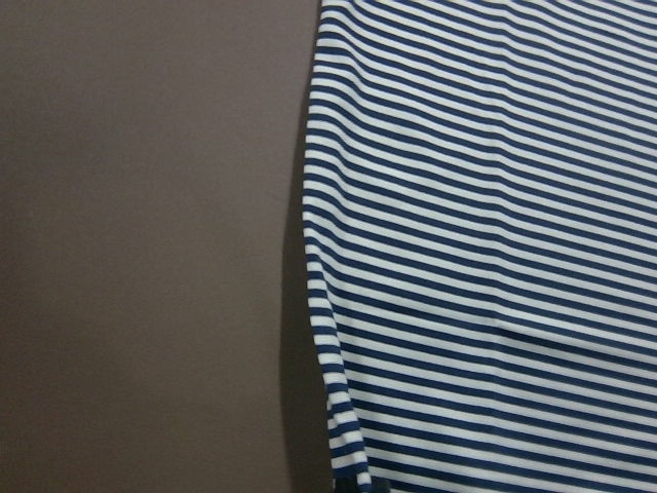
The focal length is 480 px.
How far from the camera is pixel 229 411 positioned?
0.169 metres

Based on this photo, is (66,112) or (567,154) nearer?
(66,112)

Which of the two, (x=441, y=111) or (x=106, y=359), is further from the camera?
(x=441, y=111)

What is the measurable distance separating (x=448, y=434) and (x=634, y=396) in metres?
0.087

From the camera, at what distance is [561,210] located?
0.700 ft

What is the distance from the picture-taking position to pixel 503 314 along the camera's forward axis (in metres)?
0.196

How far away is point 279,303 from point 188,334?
0.113 feet

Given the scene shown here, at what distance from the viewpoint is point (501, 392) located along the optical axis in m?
0.190

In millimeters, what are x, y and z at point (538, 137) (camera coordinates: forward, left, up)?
(219, -96, 51)

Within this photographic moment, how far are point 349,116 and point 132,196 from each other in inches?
3.58

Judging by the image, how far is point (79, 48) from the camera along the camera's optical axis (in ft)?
0.597

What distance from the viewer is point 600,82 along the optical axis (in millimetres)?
232

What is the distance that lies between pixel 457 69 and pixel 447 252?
8.6cm

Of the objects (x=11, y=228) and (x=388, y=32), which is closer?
(x=11, y=228)

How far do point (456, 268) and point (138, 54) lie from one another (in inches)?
5.99

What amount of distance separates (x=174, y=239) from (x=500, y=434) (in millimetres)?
145

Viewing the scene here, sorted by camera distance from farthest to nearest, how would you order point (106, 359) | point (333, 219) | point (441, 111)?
point (441, 111) → point (333, 219) → point (106, 359)

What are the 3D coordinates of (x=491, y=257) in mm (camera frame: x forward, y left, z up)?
(200, -68, -3)

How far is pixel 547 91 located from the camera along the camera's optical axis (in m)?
0.225

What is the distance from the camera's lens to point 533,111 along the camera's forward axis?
0.726 feet

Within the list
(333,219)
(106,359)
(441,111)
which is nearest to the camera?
(106,359)

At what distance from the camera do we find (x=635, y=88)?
0.774 feet

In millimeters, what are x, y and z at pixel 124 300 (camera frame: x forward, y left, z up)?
(169, 72, -18)
